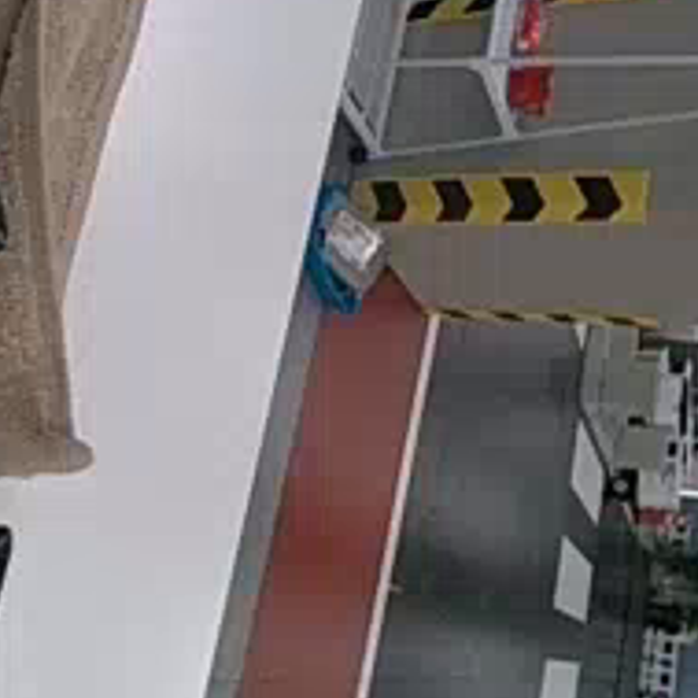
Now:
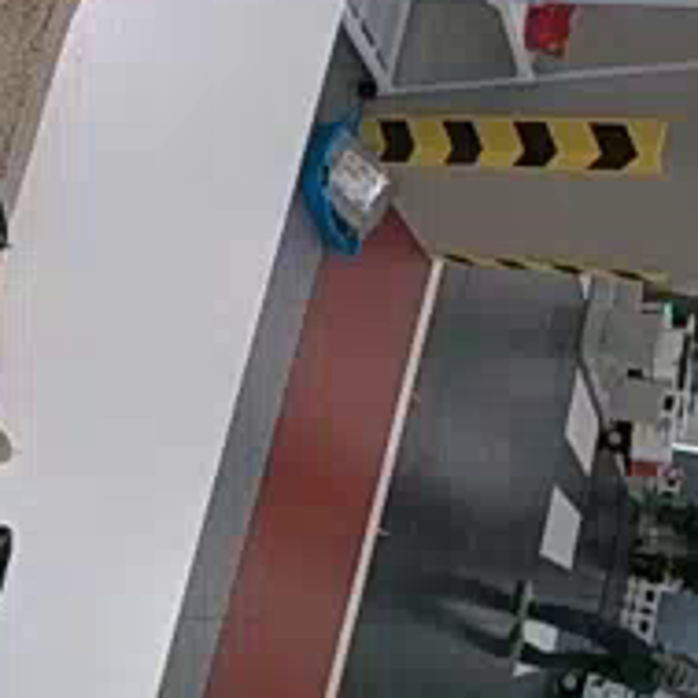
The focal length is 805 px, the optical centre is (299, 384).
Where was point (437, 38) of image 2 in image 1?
[423, 104]
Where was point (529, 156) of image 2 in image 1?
[518, 211]
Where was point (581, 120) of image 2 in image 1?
[566, 173]
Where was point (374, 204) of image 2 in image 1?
[370, 263]
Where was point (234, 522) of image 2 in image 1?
[246, 582]
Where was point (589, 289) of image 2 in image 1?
[584, 338]
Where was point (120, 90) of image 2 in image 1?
[157, 152]
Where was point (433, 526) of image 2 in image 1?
[445, 583]
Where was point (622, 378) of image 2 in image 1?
[624, 426]
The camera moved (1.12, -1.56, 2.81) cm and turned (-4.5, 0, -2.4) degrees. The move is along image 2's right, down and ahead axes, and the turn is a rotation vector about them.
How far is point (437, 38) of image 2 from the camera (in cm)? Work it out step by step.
In image 1: (423, 104)
Lens distortion: small
Without the rotation = (423, 104) rotated by (4.5, 0, 2.4) degrees = (440, 37)
Shift in x = 440 - 437 = 3 px, too small to triangulate
Depth by eye ~ 220.5 cm
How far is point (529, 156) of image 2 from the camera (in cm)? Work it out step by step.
In image 1: (518, 211)
Lens distortion: small
Without the rotation = (518, 211) rotated by (4.5, 0, 2.4) degrees = (531, 153)
Shift in y = 153 - 156 = -3 px, too small to triangulate
Depth by eye ~ 204.1 cm
